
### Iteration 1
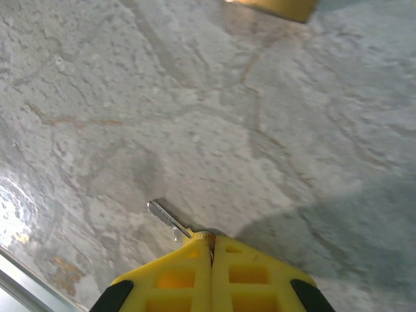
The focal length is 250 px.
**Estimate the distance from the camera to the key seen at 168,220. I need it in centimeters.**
10.1 cm.


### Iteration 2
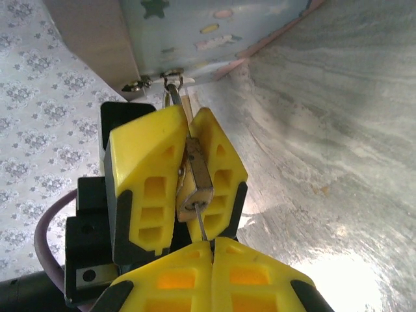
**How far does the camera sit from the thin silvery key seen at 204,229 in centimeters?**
11.0 cm.

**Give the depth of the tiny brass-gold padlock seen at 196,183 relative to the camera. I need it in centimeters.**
9.6 cm.


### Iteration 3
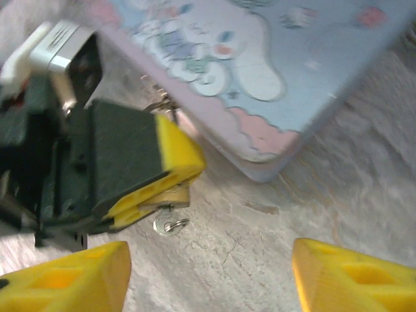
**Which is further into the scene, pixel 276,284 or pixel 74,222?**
Pixel 276,284.

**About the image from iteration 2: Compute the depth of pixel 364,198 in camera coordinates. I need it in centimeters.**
8.1 cm.

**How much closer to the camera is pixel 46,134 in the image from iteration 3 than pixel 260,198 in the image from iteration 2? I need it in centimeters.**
7.0 cm.


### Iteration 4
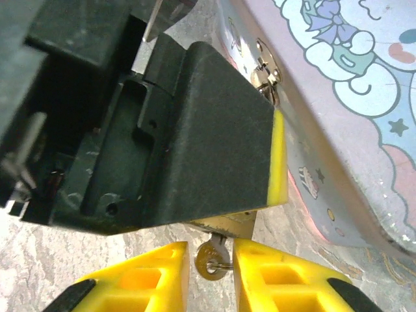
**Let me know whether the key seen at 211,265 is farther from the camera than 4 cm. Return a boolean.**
True

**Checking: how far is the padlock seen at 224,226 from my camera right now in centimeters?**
9.3 cm.

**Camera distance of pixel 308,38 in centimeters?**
9.2 cm.

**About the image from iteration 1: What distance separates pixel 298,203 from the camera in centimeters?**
8.7 cm.


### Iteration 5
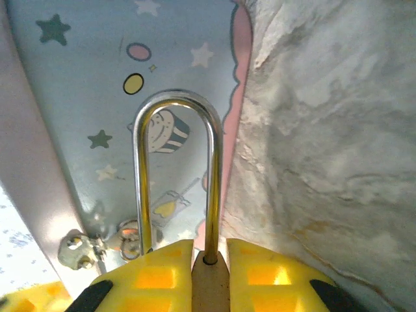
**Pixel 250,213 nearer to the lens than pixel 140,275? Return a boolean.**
False

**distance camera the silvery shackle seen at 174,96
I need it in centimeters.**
6.6 cm.

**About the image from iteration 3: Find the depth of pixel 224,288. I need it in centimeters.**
17.5 cm.

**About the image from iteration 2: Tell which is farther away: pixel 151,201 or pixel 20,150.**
Pixel 20,150.

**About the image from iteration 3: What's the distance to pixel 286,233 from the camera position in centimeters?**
17.6 cm.

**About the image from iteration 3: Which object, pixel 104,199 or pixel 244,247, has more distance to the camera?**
Pixel 244,247.

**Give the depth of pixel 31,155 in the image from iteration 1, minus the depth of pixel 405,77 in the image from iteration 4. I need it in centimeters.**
3.1 cm.

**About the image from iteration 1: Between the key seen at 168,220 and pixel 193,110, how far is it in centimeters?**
4.4 cm.

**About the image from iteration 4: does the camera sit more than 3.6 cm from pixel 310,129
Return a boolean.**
True

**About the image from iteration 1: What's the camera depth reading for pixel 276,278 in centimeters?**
6.4 cm.

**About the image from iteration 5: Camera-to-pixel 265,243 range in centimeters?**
9.0 cm.

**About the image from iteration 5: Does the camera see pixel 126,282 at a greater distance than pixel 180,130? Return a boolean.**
False

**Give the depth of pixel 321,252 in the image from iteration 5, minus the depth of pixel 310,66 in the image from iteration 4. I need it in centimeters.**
-2.3 cm.

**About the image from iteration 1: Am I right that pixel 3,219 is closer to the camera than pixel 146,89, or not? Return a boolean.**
False

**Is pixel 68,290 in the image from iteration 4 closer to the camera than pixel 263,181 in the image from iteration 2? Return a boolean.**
True

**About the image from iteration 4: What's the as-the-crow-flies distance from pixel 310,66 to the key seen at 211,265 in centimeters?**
8.0 cm.

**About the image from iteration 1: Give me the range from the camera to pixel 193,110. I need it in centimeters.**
9.1 cm.

